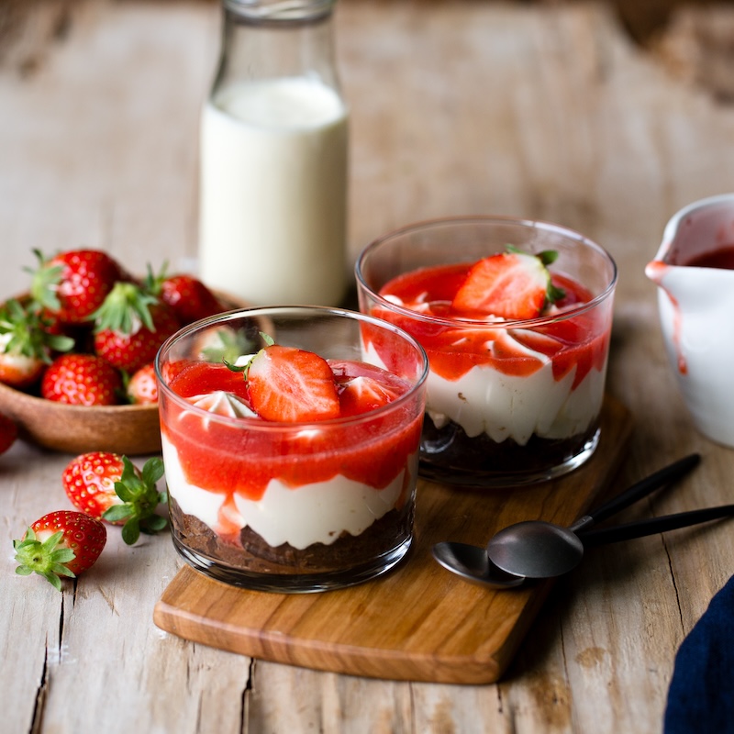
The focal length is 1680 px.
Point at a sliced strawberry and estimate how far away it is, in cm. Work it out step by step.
Pixel: (507, 286)
Edges: (452, 301), (550, 276)
Span in pixels = √((550 - 452)² + (301 - 276)²) = 101 px
Actual span ≈ 3.4 cm
Distance = focal length × actual span / span in pixels = 1680 × 3.4 / 101 = 56.6 cm
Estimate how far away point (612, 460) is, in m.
0.585
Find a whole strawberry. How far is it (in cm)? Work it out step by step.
Pixel: (116, 492)
Edges: (67, 466), (167, 521)
Span in pixels = √((167 - 67)² + (521 - 466)²) = 114 px
Actual span ≈ 3.7 cm
Distance = focal length × actual span / span in pixels = 1680 × 3.7 / 114 = 54.5 cm
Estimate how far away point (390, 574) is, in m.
0.521
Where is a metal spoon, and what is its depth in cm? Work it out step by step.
Pixel: (565, 542)
Edges: (499, 568), (699, 460)
Span in pixels = √((699 - 499)² + (568 - 460)²) = 227 px
Actual span ≈ 7.0 cm
Distance = focal length × actual span / span in pixels = 1680 × 7.0 / 227 = 51.8 cm
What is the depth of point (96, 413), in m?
0.578
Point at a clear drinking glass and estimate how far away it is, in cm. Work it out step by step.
Pixel: (291, 466)
Edges: (252, 309), (321, 590)
Span in pixels = √((321 - 252)² + (590 - 309)²) = 289 px
Actual span ≈ 8.7 cm
Distance = focal length × actual span / span in pixels = 1680 × 8.7 / 289 = 50.6 cm
